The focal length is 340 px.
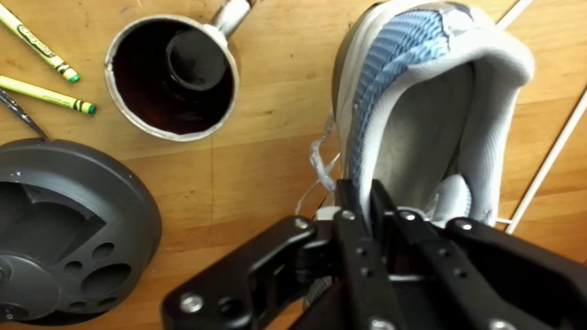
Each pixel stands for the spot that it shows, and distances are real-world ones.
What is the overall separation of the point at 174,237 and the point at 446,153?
0.28 metres

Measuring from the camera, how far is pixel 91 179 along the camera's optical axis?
276 millimetres

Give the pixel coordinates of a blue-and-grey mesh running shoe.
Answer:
(389, 50)

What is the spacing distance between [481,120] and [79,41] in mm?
283

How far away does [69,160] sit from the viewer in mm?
274

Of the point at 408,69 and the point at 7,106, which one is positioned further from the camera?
the point at 7,106

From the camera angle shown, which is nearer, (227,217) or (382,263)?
(382,263)

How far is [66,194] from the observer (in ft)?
0.85

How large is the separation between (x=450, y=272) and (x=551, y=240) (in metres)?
0.42

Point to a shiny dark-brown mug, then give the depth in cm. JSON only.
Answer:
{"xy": [156, 82], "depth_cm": 24.7}

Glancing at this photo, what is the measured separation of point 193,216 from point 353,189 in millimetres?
232

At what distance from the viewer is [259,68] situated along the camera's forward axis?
281mm

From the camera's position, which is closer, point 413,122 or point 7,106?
point 413,122

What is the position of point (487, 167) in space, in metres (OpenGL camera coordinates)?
(0.090, -0.001, -0.158)

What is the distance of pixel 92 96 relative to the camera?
0.915 feet

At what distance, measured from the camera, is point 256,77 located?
11.21 inches

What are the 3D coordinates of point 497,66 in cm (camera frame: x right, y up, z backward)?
(7.9, 3.9, -13.1)

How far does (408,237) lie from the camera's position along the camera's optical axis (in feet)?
0.37

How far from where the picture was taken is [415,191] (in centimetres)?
19.4
